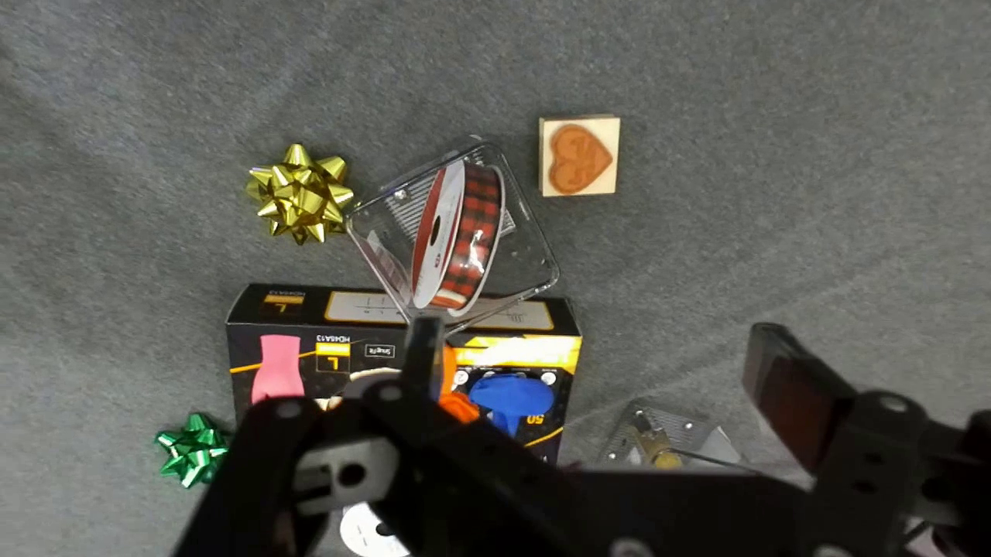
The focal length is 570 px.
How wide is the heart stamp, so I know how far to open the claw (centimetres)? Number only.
4.1
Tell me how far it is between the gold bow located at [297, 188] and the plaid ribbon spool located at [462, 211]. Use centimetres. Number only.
12.6
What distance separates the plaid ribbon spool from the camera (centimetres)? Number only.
30.7
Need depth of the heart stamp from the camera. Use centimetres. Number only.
37.6
